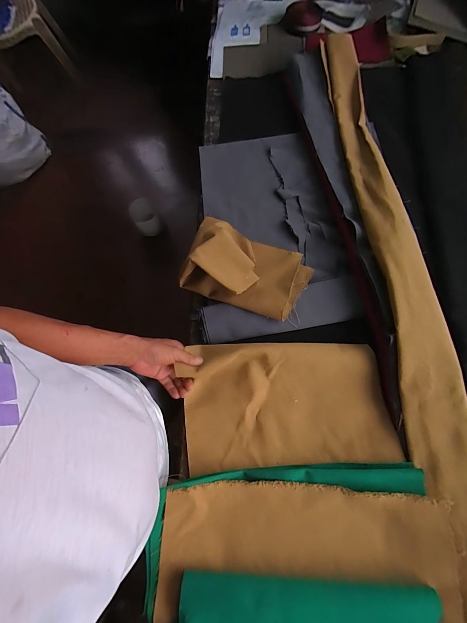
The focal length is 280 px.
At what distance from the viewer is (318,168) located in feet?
2.209

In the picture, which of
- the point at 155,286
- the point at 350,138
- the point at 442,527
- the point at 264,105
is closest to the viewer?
the point at 442,527

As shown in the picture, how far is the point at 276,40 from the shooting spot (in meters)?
0.878

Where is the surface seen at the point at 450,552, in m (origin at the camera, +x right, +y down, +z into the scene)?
(0.339, 0.377, 0.436)

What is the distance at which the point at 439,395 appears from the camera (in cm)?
47.6

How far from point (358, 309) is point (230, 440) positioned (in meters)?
0.352

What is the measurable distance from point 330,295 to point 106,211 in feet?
5.455

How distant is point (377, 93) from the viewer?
80.4cm

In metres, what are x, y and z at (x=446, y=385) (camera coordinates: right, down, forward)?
(0.364, 0.127, 0.477)

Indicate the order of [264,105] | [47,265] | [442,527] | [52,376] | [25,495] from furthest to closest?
[47,265], [264,105], [442,527], [52,376], [25,495]

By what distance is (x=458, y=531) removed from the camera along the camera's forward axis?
1.426 ft

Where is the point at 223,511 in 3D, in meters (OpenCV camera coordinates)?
(-0.018, 0.341, 0.476)

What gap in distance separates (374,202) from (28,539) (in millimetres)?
701

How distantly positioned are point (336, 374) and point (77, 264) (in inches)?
71.01

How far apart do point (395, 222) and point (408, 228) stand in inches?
1.04

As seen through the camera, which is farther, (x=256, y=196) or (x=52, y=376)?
(x=256, y=196)

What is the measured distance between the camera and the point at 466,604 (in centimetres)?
41.8

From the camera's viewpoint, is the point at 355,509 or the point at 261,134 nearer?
the point at 355,509

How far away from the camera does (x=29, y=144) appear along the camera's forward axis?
1.876 m

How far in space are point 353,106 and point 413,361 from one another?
64.5 cm

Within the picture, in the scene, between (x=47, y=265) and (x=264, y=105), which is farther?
(x=47, y=265)

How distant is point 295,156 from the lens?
70.5 centimetres

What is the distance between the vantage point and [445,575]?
43.2 cm
